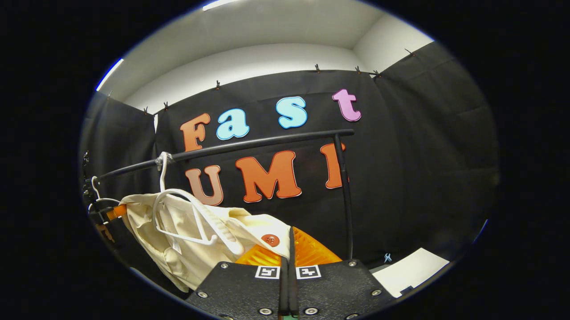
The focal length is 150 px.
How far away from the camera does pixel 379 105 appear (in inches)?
34.25

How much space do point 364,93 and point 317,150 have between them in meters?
0.705

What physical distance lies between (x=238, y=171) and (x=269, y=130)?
1.177ft

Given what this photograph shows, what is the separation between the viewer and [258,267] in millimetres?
64

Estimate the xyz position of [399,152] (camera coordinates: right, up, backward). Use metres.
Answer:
(0.865, 0.093, -0.829)

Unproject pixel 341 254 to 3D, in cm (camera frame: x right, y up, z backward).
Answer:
(41.4, -77.1, -79.1)

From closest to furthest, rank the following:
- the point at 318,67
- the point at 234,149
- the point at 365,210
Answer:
1. the point at 234,149
2. the point at 365,210
3. the point at 318,67

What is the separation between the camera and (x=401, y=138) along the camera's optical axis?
2.623 ft

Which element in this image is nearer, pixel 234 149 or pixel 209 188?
pixel 234 149

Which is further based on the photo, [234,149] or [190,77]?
[190,77]

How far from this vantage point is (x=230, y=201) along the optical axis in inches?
33.10

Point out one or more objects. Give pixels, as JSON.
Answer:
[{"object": "round reddish button", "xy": [270, 240]}]

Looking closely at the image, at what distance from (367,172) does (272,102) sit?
0.843 metres

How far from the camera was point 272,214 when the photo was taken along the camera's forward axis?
2.720ft

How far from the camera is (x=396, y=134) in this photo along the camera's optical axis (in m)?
0.835

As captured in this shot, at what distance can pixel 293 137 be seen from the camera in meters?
0.317

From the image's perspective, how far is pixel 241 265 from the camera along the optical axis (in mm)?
64

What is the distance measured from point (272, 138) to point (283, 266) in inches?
10.75
